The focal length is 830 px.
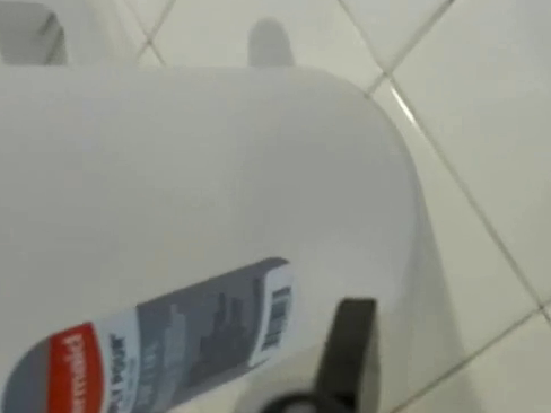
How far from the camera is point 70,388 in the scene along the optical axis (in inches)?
9.01

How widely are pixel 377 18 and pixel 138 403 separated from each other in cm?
17.2

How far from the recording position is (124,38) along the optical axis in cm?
45.9

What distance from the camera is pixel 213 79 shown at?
1.044 feet

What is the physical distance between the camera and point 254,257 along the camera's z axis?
27.2cm

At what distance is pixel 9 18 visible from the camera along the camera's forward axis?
0.314 m

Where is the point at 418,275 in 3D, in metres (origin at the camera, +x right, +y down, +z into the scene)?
(0.058, 0.028, 0.333)

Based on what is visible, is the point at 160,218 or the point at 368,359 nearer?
the point at 368,359

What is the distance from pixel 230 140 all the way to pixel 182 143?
1.9 cm

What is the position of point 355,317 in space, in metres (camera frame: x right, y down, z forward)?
(0.014, 0.020, 0.146)

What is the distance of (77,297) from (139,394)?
0.119 feet

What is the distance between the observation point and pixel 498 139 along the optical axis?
29.5 centimetres

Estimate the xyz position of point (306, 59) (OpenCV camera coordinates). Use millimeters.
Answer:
(14, -63, 362)

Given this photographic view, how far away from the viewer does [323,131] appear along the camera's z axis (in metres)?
0.321

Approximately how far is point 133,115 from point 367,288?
105mm

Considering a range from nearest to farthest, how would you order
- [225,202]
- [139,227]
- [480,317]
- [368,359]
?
[368,359], [139,227], [225,202], [480,317]

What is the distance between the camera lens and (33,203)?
9.63 inches

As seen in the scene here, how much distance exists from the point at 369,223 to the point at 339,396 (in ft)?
0.644

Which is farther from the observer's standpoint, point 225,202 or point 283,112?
point 283,112

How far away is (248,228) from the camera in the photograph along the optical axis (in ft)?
0.906

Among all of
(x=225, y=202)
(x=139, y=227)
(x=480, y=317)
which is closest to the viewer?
(x=139, y=227)

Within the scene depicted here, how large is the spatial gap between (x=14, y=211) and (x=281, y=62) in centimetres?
16.5
